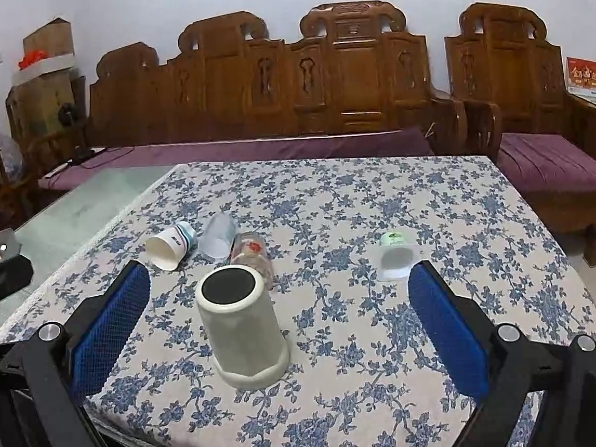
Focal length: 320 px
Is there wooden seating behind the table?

Yes, carved wooden seating stands behind the table.

Kindly provide the distance between the white paper cup at [170, 244] and the small green-and-white cup at [395, 255]. Answer in cm.

The white paper cup at [170, 244] and the small green-and-white cup at [395, 255] are 36.6 cm apart.

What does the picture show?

A gripper reaches over a table with several cups and a white cylindrical object on it, with carved wooden seats behind.

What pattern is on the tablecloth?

Blue flowers and leaves

I'm trying to figure out if the white paper cup at [170, 244] or the small green-and-white cup at [395, 255] is closer to the camera. Which?

Between the white paper cup at [170, 244] and the small green-and-white cup at [395, 255], the one closer to the camera is the small green-and-white cup.

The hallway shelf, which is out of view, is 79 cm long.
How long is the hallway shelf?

79 cm

